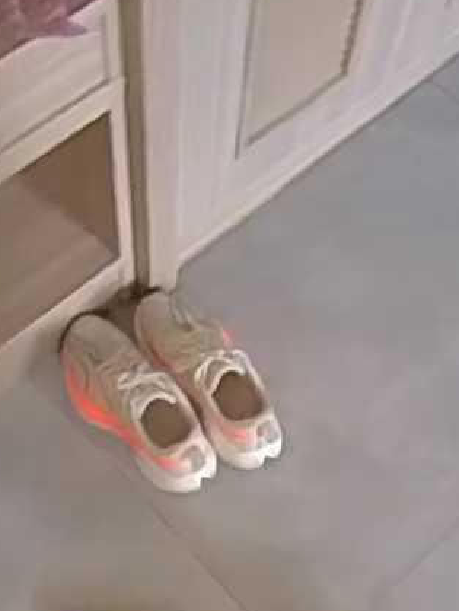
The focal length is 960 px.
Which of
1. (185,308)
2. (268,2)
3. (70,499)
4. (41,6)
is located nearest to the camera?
(41,6)

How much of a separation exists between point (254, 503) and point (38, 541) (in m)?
0.269

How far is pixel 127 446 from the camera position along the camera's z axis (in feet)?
3.973

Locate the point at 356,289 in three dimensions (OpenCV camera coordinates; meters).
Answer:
(0.177, -0.022, 1.349)

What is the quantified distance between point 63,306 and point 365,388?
41.5 centimetres

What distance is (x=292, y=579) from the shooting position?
116.4 cm

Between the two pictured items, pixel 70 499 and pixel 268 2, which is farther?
pixel 70 499

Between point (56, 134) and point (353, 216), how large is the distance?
1.875 ft

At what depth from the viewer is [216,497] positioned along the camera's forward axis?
1.189 meters

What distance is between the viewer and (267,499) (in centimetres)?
119.9

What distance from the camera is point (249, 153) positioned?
1224mm

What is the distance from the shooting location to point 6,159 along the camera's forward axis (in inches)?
36.62

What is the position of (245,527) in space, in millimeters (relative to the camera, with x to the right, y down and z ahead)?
(20, 275, 1181)

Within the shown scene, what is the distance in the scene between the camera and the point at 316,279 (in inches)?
52.72

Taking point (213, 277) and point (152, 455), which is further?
point (213, 277)

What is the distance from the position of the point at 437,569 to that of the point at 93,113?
2.256 ft

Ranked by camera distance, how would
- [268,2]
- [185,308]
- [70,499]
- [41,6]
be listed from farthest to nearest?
1. [185,308]
2. [70,499]
3. [268,2]
4. [41,6]

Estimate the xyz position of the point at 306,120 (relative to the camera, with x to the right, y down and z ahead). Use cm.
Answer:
(10.3, -24.8, 130.4)

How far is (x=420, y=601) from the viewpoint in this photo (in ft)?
3.836

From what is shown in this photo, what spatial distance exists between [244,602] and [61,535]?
0.767ft

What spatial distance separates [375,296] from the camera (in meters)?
1.346

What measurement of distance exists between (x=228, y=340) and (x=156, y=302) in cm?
11.3

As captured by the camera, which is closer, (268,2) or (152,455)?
(268,2)
